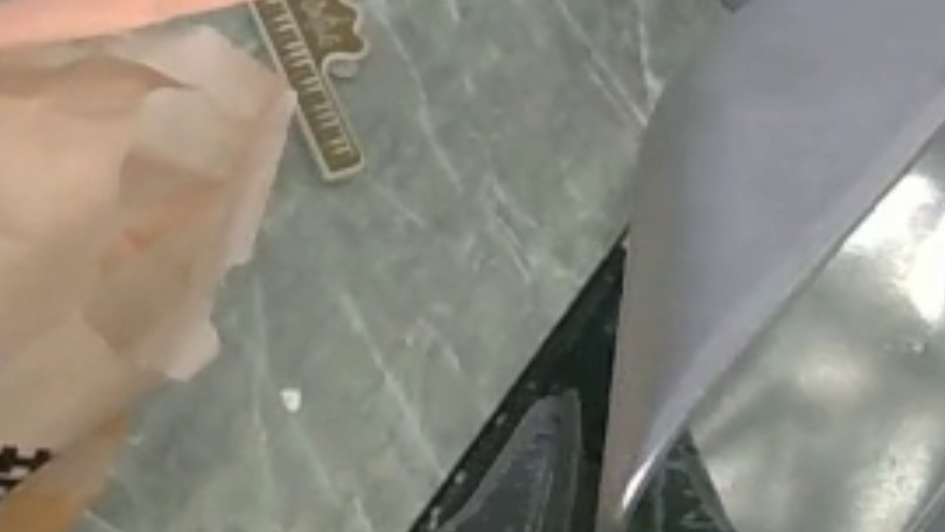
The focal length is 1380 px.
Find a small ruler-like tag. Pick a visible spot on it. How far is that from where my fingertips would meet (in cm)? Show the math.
Where the fingertips would meet: at (620, 431), depth ≈ 14.9 cm
Small ruler-like tag: at (309, 29), depth ≈ 64.3 cm
Forward = object depth − fingertip depth = 64.3 − 14.9 = 49.4 cm
Right of the fingertips ≈ -16.5 cm
Down from the fingertips ≈ -13.0 cm
Straight-line distance = √(forward² + right² + down²) = √(49.4² + (-16.5)² + (-13.0)²) = 53.7 cm
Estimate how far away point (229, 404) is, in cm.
54.8
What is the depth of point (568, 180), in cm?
72.3
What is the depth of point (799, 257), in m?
0.12
